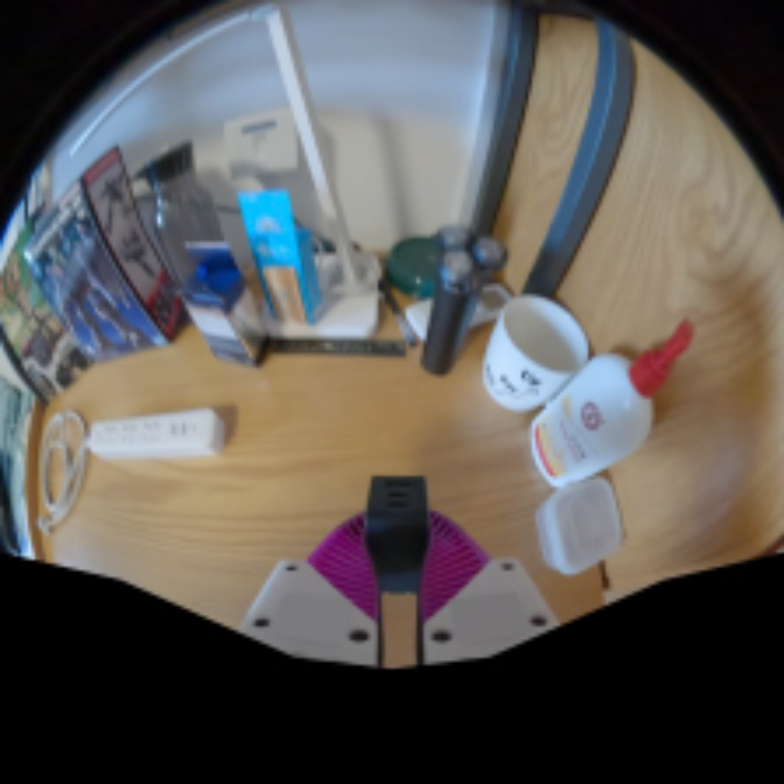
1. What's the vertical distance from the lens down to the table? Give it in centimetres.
about 28.1 centimeters
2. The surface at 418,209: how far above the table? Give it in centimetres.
about 6.1 centimeters
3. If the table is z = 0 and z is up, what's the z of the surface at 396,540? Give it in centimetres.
about 14.7 centimeters
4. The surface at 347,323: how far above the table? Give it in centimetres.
about 2.3 centimeters
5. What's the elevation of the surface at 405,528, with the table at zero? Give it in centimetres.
about 15.2 centimeters
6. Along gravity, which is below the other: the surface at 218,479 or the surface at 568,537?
the surface at 218,479
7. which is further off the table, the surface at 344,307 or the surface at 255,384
the surface at 344,307
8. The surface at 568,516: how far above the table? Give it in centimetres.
about 4.1 centimeters
